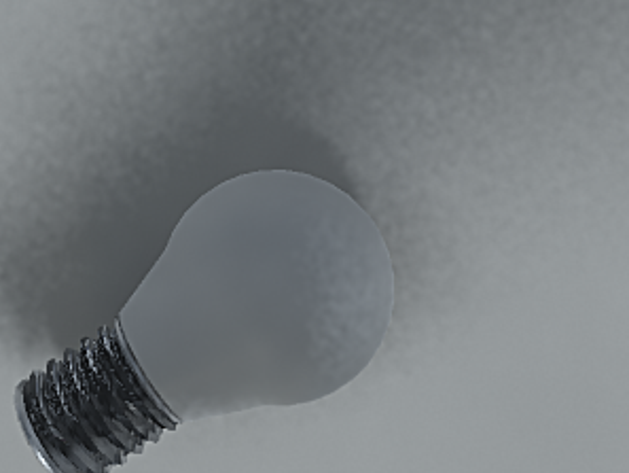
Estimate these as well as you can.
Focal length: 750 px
<question>Judging from the image, how far is the bulb at [219, 325] from point [123, 130]?</question>
<answer>0.067m</answer>
<question>Judging from the image, how far is point [466, 11] from point [20, 291]?</question>
<answer>0.126m</answer>
<question>Judging from the image, how far is point [178, 166] from point [26, 387]?</question>
<answer>0.061m</answer>
<question>Looking at this photo, what's the depth of point [178, 166]?</question>
<answer>0.176m</answer>
<question>Is point [20, 291] out past 0.07m from the camera? Return a boolean.</question>
<answer>true</answer>
<question>the camera and the bulb at [219, 325] less than 0.05m apart? Return a boolean.</question>
<answer>false</answer>
